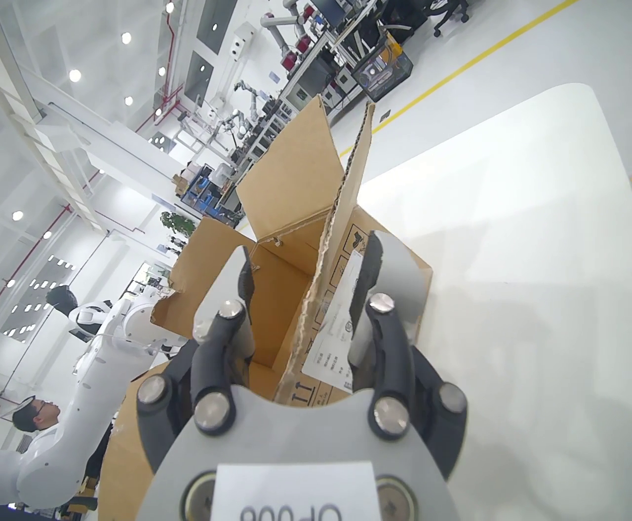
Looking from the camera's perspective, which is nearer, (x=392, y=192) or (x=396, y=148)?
(x=392, y=192)

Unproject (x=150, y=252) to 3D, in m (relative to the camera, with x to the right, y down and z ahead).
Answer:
(-4.134, -0.038, 6.164)

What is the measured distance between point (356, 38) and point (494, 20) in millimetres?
1352

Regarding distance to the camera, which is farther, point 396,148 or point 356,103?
point 356,103

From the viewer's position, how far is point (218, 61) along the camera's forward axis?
5.72 metres

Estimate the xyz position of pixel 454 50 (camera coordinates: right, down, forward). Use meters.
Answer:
(1.232, -1.693, 1.807)

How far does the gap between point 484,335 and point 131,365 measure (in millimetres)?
567

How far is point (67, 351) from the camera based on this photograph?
4566mm

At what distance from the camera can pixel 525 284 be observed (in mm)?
224

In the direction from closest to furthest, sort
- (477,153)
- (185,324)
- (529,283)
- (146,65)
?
(529,283) → (477,153) → (185,324) → (146,65)

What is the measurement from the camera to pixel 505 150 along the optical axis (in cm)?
31.2

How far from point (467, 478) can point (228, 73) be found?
772.2cm

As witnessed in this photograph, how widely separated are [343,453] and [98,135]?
6217mm

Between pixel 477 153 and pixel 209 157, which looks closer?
pixel 477 153

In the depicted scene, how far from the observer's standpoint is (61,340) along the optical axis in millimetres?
4564

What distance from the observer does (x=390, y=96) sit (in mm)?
2362

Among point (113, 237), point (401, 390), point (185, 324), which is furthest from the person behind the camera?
point (113, 237)

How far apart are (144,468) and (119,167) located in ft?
19.23

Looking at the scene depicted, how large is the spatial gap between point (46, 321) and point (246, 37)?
24.461ft

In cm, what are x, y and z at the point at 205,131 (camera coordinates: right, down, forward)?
(-246.2, -296.0, 562.3)

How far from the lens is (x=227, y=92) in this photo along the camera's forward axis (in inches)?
239.49

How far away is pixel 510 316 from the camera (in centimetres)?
22.2

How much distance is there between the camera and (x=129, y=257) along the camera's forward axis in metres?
6.11
